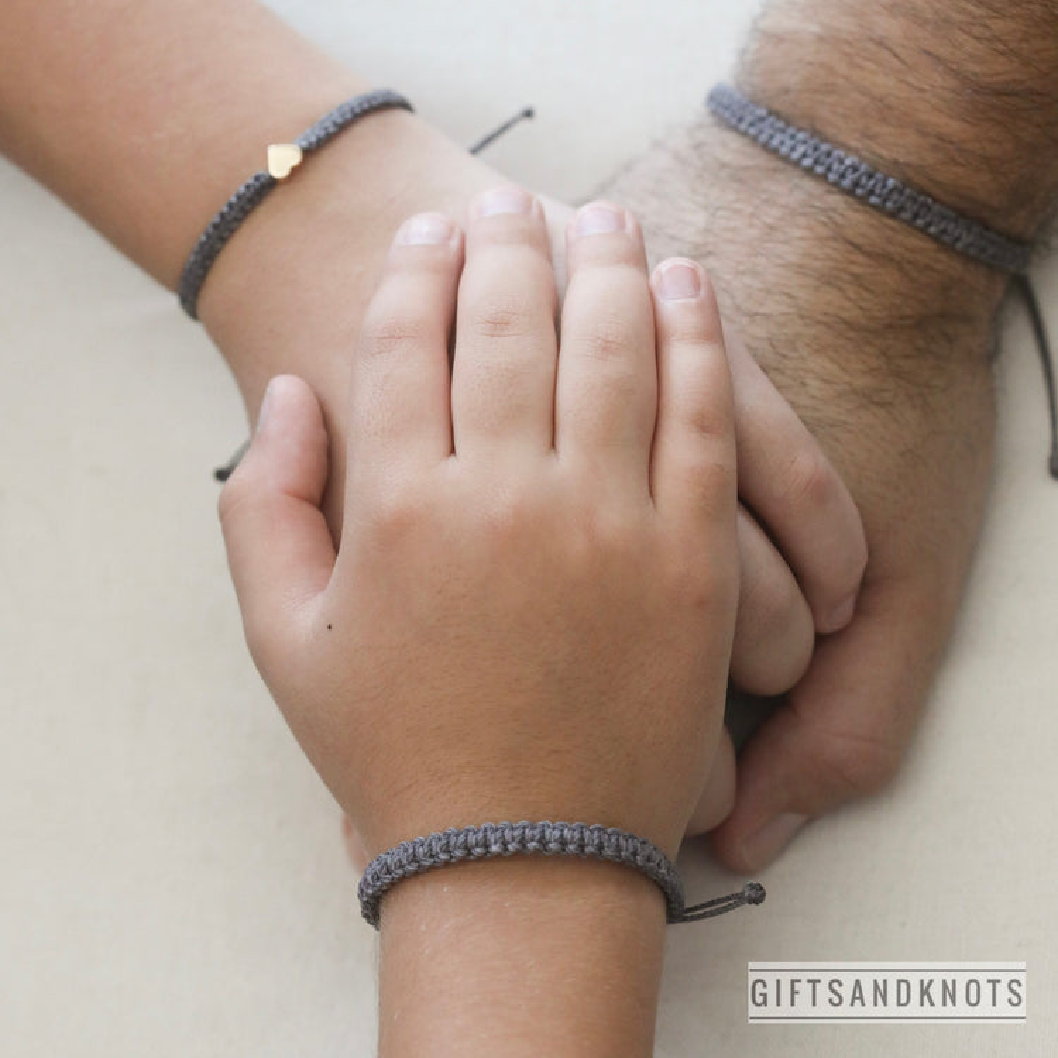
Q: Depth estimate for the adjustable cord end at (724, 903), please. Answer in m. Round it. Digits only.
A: 0.40
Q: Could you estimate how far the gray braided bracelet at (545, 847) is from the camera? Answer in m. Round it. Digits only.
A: 0.34
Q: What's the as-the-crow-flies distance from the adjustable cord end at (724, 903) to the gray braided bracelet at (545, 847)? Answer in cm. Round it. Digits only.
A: 7
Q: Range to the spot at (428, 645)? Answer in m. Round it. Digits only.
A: 0.35
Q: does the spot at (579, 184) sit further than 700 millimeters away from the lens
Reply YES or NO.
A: NO
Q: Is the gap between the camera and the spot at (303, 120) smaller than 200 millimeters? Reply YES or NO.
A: NO
